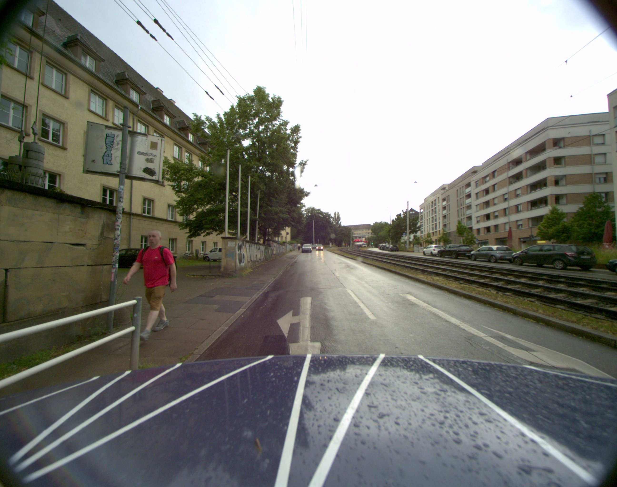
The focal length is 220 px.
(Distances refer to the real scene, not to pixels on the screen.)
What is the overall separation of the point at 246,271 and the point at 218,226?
8.51 metres

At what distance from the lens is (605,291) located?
6777 mm

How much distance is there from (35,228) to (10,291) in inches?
30.9

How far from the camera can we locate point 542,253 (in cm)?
1452

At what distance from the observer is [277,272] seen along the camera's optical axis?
1259cm

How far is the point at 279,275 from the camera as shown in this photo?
38.5 ft

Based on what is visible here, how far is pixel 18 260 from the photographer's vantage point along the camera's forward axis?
261 centimetres

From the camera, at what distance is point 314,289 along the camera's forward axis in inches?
316

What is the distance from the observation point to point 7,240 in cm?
251

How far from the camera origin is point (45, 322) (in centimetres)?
285

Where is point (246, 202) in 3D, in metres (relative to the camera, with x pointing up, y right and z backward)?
(3.29, -4.81, -16.61)

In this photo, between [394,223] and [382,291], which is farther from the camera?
[394,223]

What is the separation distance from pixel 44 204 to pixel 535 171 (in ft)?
183

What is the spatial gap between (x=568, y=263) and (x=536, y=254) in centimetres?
183

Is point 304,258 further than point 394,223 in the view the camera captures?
No

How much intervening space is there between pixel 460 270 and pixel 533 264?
258 inches

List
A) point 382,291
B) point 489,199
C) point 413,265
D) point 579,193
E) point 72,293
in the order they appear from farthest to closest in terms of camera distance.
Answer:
point 489,199 → point 579,193 → point 413,265 → point 382,291 → point 72,293

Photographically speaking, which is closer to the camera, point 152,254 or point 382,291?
point 152,254

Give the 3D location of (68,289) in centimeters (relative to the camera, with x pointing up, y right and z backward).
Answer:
(-63, -350, -314)

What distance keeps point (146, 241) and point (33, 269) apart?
1.21 meters

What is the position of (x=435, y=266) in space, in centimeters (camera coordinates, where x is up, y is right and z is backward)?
(-145, 903, -1550)

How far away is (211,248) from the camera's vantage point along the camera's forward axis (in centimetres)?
3252

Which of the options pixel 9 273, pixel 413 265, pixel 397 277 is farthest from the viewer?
pixel 413 265
